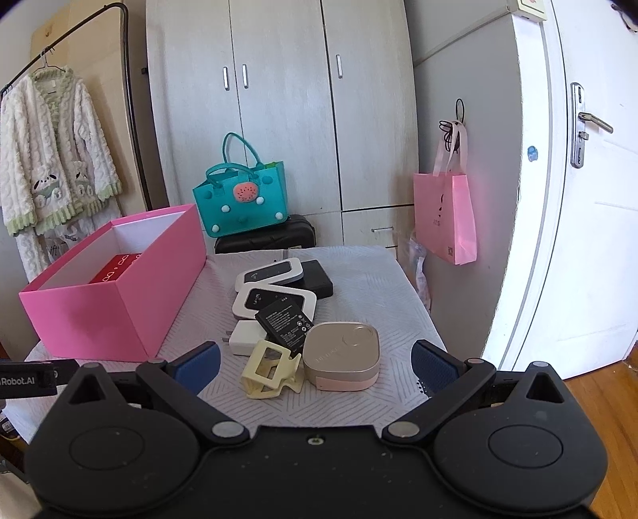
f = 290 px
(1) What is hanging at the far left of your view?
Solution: A fluffy cream cardigan
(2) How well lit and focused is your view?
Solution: The scene is brightly lit and mostly in clear focus.
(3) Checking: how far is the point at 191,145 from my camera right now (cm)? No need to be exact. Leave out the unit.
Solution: 102
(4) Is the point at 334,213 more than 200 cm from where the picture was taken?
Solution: No.
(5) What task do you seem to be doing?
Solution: Possibly sorting small items into a box
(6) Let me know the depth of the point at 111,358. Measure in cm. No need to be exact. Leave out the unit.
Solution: 30
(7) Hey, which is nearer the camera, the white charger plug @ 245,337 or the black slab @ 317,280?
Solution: white charger plug
